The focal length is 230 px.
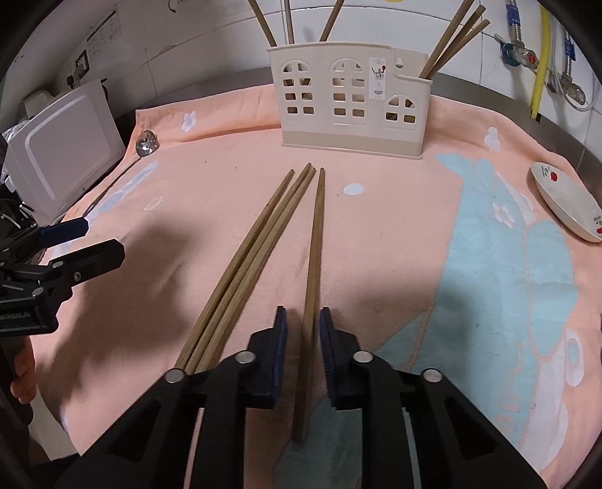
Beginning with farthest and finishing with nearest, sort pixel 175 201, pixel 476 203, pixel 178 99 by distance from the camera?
pixel 178 99 > pixel 175 201 > pixel 476 203

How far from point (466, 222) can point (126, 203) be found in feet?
1.37

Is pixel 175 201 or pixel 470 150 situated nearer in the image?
pixel 175 201

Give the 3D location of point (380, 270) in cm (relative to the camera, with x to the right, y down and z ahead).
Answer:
(5.4, 1.0, 14.9)

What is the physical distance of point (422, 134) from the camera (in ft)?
0.74

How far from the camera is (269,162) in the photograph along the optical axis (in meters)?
0.26

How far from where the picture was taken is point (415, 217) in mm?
180

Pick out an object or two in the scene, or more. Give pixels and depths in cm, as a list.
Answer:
- loose chopsticks [259,257]: 16.1 cm
- utensil caddy [348,104]: 22.1 cm

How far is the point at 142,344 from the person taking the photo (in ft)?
0.41

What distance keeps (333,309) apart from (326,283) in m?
0.02

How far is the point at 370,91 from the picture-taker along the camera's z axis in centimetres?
20.1

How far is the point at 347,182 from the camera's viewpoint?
0.22m

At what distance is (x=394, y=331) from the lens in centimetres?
12.0

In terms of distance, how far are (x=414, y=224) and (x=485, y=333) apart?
0.342ft

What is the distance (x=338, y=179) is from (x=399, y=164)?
85mm

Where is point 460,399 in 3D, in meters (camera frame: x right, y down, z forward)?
(0.051, 0.045, 0.049)

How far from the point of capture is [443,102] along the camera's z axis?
0.804 ft
